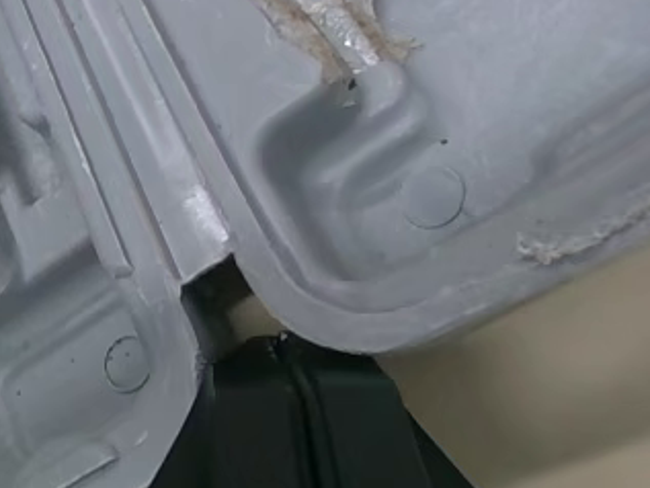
**Question:** Q: distance between the spot at pixel 417,85 and the spot at pixel 165,296?
A) 4.1cm B) 6.7cm
**Answer:** A)

**Question:** What is the true 3D distance from the spot at pixel 318,281 to the spot at pixel 93,218?
A) 7.2cm B) 15.7cm C) 3.3cm D) 34.1cm
**Answer:** C)

**Question:** Length of the straight line joining the spot at pixel 642,165 and the spot at pixel 610,134?
A) 7.8cm B) 1.5cm C) 4.5cm D) 2.6cm
**Answer:** B)

**Question:** Find the depth of the spot at pixel 610,134.
A) 9.4cm B) 40.3cm C) 19.4cm D) 4.5cm
**Answer:** A)

**Question:** Guess how far the spot at pixel 165,296 is from the lens.
A) 9.6cm B) 17.3cm
**Answer:** A)

**Question:** Give me the depth of the spot at pixel 160,224.
A) 9.8cm B) 2.7cm C) 5.2cm D) 1.4cm
**Answer:** A)

